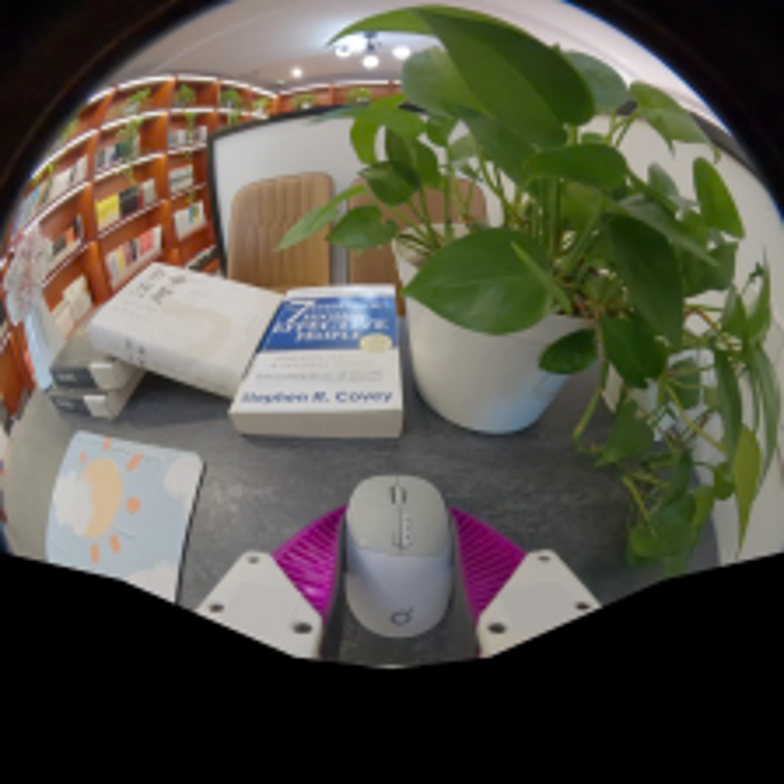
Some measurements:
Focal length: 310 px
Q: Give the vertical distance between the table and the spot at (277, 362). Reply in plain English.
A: It's 3cm up.
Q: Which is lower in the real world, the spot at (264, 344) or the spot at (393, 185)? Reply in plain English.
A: The spot at (264, 344) is lower.
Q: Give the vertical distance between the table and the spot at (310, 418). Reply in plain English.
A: It's 2cm up.
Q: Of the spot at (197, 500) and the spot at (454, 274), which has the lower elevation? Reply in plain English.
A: It's the spot at (197, 500).
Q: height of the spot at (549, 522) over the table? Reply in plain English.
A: It's 0cm up.
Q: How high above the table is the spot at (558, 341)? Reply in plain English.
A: Its height is 11cm.
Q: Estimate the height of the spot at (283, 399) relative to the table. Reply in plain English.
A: It's 3cm up.
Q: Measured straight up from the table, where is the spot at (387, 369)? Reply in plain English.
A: It's 3cm up.
